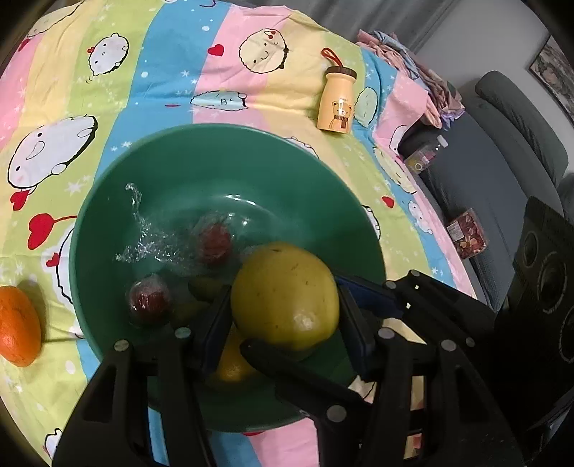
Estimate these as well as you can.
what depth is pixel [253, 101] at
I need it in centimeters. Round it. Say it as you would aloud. Thirty-six centimetres.
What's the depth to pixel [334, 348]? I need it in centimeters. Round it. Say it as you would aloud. Thirteen centimetres.
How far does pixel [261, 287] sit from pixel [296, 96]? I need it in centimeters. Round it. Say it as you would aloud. Forty-two centimetres.
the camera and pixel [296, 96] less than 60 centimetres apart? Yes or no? Yes.
